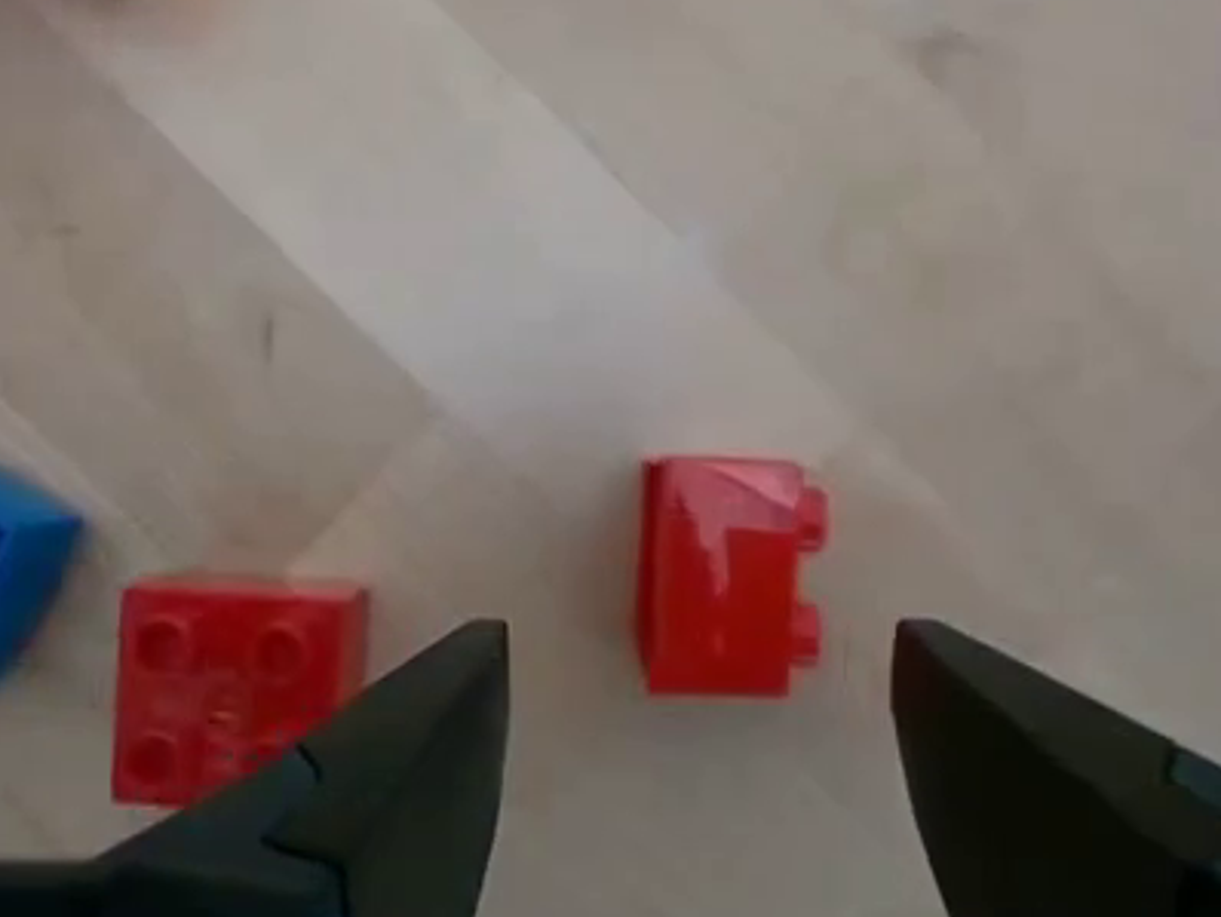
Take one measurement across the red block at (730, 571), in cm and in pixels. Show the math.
Real span ≈ 3.1 cm
Endpoints: (725, 694), (736, 458)
Apparent span = √((736 - 725)² + (694 - 458)²) = 236 px
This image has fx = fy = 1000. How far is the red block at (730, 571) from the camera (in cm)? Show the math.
Depth = focal length × real span / apparent span = 1000 × 3.1 / 236 = 13.1 cm
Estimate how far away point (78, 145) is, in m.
0.156
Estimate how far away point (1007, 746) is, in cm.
7.9
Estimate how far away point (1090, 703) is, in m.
0.083
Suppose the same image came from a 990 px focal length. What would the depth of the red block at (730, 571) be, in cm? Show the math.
Depth = focal length × real span / apparent span = 990 × 3.1 / 236 = 13.0 cm
